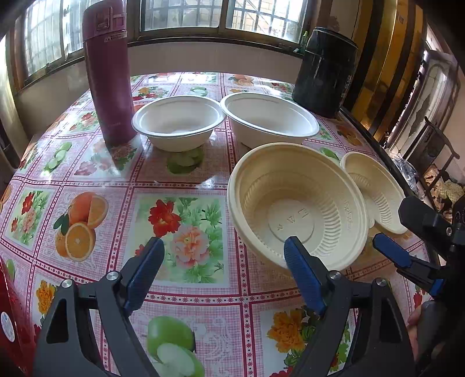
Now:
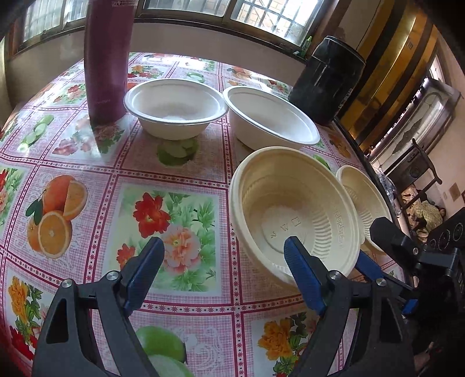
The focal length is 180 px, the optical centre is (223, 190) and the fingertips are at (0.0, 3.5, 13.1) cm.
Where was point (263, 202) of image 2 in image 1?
[268, 198]
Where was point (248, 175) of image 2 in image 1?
[246, 174]
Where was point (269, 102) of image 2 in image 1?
[268, 103]
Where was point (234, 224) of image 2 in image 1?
[234, 222]
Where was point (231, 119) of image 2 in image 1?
[232, 125]
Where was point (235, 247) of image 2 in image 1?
[241, 241]
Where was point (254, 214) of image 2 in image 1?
[259, 210]
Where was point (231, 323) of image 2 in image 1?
[240, 313]
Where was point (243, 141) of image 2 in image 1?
[247, 144]
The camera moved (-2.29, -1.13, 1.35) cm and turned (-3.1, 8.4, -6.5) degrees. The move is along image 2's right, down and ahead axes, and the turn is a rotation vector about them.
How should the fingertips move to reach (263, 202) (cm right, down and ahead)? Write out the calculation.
In image 1: (268, 198)
Lens distortion: small
Without the rotation = (268, 198) rotated by (3.1, -8.4, 6.5) degrees = (240, 192)
Parallax in x = 240 − 263 = -23 px
Pixels from centre = 240 − 223 = 17 px
Depth = (focal length × move right − pixels from centre × move ahead) / parallax = (180 × (-2.29) − 17 × 1.35) / (-23) = (-412.2 − 22.95) / (-23) = -435.15 / (-23) = 18.9 cm
Right of the camera = (x − centre x) × depth / focal length = (263 − 223) × 18.9 / 180 = 4.2 cm
Down from the camera = (y − centre y) × depth / focal length = (202 − 190) × 18.9 / 180 = 1.3 cm
From the fingertips = (right, down, depth) − fingertips = (4.2, 1.3, 18.9) − (0.0, 3.5, 13.1) = (4.2, -2.2, 5.8) cm
Would closing now pinch that exact spot? no
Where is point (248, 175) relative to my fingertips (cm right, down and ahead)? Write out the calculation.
In image 1: (246, 174)
Lens distortion: small
Without the rotation = (246, 174) rotated by (3.1, -8.4, 6.5) degrees = (222, 166)
Parallax in x = 222 − 248 = -26 px
Pixels from centre = 222 − 223 = -1 px
Depth = (focal length × move right − pixels from centre × move ahead) / parallax = (180 × (-2.29) − (-1) × 1.35) / (-26) = (-412.2 − (-1.35)) / (-26) = -410.85 / (-26) = 15.8 cm
Right of the camera = (x − centre x) × depth / focal length = (248 − 223) × 15.8 / 180 = 2.2 cm
Down from the camera = (y − centre y) × depth / focal length = (175 − 190) × 15.8 / 180 = -1.3 cm
From the fingertips = (right, down, depth) − fingertips = (2.2, -1.3, 15.8) − (0.0, 3.5, 13.1) = (2.2, -4.8, 2.7) cm
Would closing now pinch that exact spot? no
